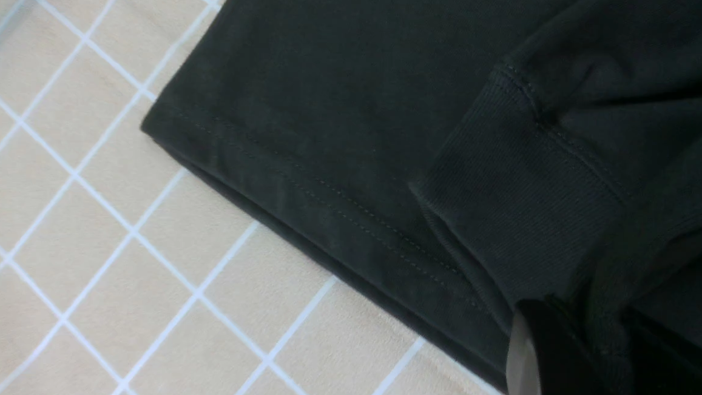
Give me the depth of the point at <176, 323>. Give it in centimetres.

About 22.2 cm

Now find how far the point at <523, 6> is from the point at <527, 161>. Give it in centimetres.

About 5.8 cm

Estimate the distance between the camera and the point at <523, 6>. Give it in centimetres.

About 19.4 cm

